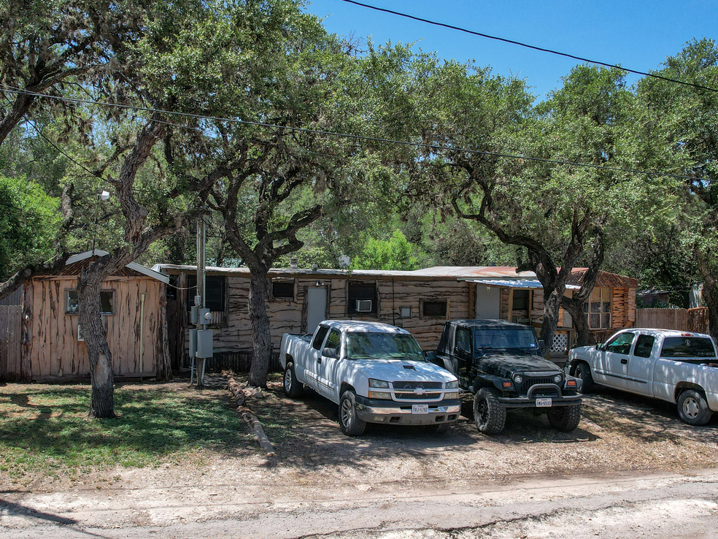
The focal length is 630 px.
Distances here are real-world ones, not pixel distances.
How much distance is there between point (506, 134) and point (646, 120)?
10.8 ft

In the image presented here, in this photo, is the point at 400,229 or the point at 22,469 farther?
the point at 400,229

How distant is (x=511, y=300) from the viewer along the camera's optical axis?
20725mm

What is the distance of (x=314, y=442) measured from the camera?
1030 cm

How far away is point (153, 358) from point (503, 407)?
908 centimetres

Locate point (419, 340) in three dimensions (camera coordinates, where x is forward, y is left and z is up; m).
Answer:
(19.50, -1.87, -2.21)

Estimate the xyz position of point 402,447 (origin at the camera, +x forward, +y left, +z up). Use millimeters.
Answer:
(10193, -702, -2879)

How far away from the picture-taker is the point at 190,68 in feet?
34.5

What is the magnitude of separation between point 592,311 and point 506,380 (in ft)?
42.7

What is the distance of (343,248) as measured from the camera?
16.7 meters

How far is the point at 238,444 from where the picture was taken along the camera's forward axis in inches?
388

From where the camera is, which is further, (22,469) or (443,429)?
(443,429)

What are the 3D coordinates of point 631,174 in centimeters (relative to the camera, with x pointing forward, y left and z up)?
(1262, -548, 192)

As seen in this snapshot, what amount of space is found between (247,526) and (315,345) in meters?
6.24

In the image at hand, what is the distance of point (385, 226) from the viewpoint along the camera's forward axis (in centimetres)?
1653

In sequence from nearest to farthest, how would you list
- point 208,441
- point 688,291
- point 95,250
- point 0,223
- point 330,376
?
point 208,441, point 330,376, point 95,250, point 0,223, point 688,291

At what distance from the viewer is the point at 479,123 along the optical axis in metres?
14.8

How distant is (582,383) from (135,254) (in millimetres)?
10931

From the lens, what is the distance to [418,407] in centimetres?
1027

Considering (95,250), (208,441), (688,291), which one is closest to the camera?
(208,441)

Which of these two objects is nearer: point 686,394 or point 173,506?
point 173,506

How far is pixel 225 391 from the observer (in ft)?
46.9

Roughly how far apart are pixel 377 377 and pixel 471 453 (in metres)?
1.91
